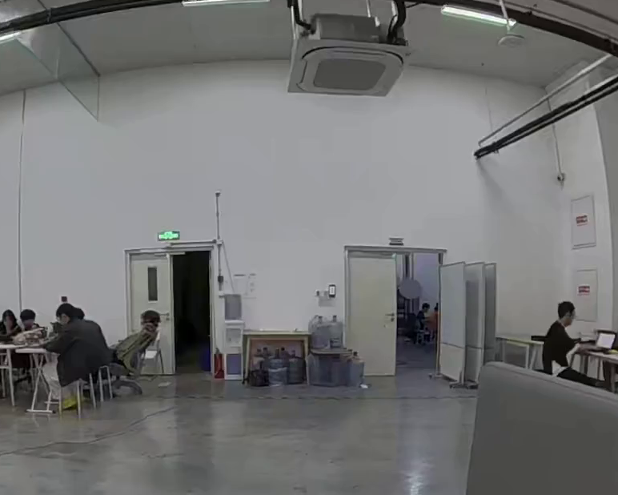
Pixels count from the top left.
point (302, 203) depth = 7.4 meters
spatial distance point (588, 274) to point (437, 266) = 2.7 meters
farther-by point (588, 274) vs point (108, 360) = 2.4 meters
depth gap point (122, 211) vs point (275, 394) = 1.2 meters
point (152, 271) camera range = 7.1 meters
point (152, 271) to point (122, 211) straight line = 1.1 meters
